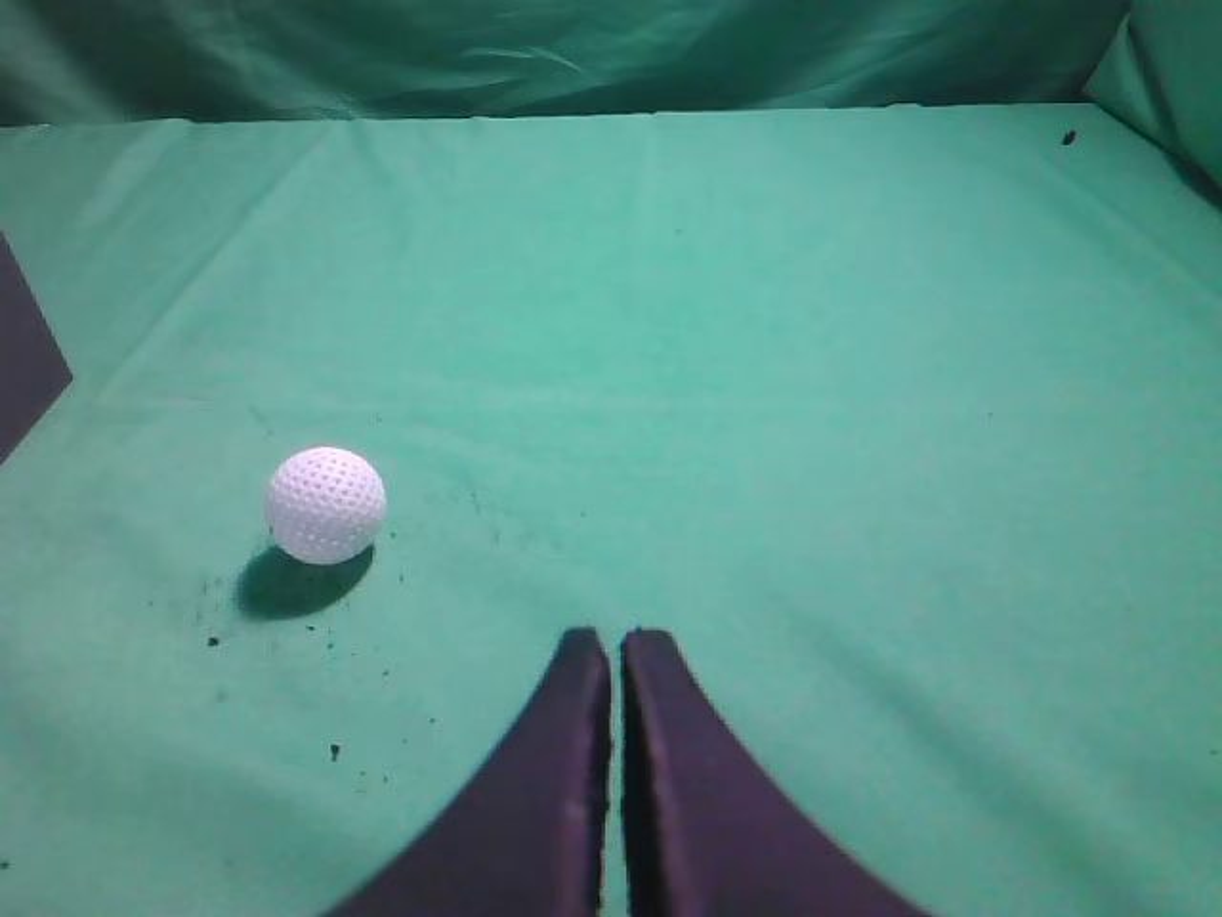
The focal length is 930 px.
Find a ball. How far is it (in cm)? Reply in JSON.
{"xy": [327, 505], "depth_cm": 30.0}
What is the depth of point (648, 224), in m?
0.520
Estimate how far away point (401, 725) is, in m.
0.268
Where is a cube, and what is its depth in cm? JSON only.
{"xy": [23, 373], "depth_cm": 39.6}
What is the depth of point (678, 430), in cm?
37.1
